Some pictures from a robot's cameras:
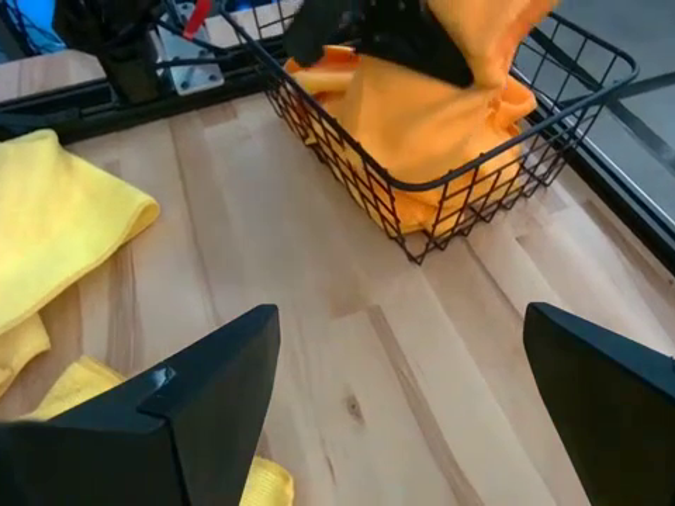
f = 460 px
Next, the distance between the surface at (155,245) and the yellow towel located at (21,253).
Around 0.098 meters
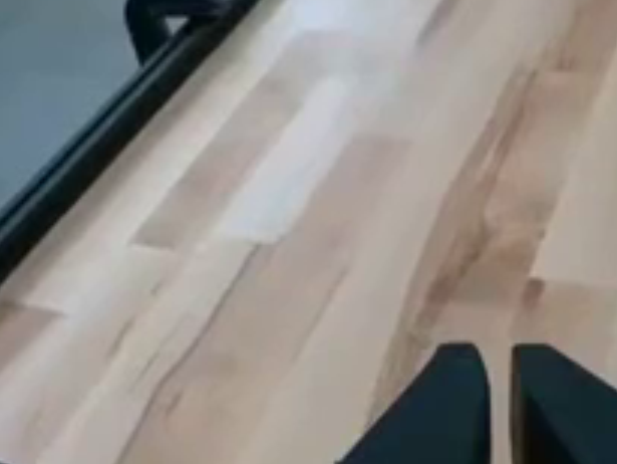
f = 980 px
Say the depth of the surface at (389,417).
Around 0.085 meters
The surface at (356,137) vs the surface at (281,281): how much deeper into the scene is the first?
Around 0.078 meters
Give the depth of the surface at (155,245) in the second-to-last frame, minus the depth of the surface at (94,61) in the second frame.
-2.130 meters
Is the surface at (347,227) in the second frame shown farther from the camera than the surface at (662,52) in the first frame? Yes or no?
No
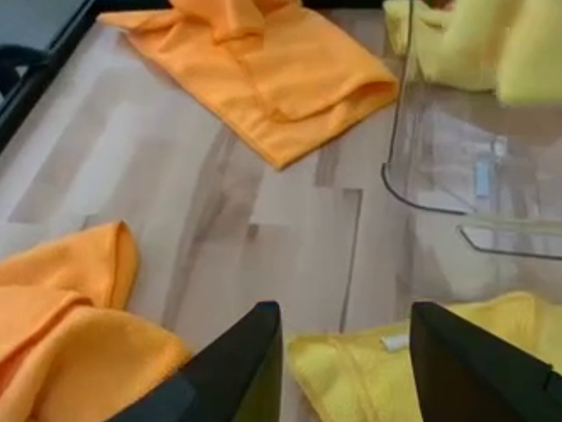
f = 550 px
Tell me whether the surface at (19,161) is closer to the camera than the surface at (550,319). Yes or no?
No
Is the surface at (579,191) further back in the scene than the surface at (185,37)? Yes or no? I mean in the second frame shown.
No
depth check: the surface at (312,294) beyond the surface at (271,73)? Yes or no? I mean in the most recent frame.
No
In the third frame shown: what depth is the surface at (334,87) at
Around 0.525 meters
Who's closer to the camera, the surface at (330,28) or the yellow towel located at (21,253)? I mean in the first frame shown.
The surface at (330,28)
